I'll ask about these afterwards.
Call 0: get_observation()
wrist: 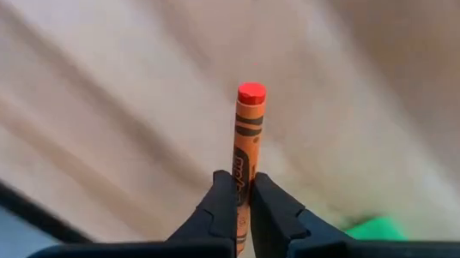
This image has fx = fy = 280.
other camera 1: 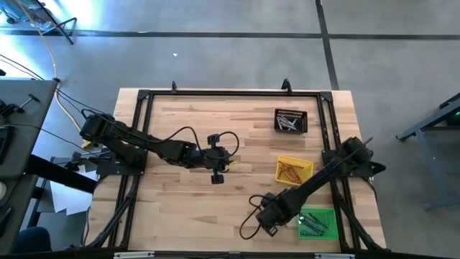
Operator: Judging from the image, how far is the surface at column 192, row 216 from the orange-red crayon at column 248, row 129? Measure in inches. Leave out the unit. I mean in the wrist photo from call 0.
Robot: 1.3
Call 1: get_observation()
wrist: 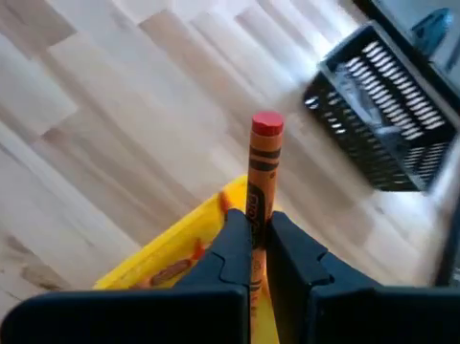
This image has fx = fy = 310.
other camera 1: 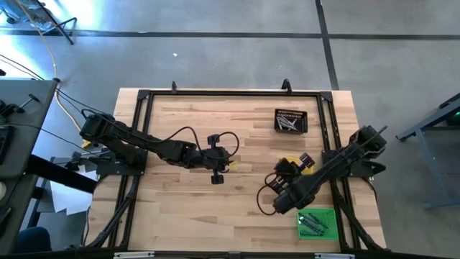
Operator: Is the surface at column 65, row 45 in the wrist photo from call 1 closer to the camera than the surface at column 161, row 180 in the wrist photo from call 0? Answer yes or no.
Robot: no
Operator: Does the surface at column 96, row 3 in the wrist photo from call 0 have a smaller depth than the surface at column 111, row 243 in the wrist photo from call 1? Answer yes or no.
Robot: yes
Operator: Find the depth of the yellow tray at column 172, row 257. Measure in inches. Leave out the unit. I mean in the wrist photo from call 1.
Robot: 7.0
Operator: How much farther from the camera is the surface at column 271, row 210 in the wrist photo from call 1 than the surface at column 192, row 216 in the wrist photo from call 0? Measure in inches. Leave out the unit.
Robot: 1.2
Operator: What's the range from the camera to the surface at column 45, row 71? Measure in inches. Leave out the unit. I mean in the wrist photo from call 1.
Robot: 8.8
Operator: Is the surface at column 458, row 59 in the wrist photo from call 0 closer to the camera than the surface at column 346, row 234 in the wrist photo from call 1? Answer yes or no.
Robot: yes
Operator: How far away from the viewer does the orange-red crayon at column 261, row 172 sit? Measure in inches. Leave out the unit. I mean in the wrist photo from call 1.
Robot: 3.6
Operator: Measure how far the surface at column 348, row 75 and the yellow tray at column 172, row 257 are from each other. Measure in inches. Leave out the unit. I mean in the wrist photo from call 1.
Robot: 11.0
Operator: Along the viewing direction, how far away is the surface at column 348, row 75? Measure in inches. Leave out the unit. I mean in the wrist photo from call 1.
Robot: 13.4
